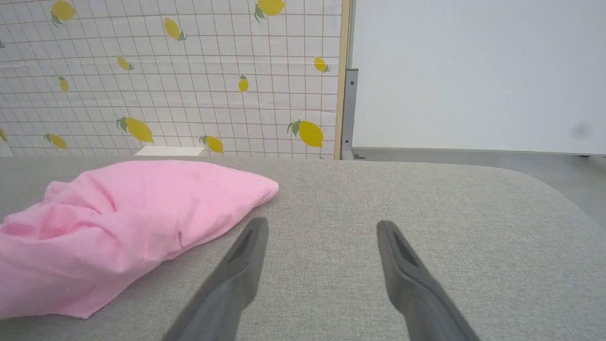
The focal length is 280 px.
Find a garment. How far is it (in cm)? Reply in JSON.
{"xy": [116, 220], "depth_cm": 20.3}
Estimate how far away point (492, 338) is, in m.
0.204
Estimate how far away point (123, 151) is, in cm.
98.4
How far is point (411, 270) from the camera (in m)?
0.081
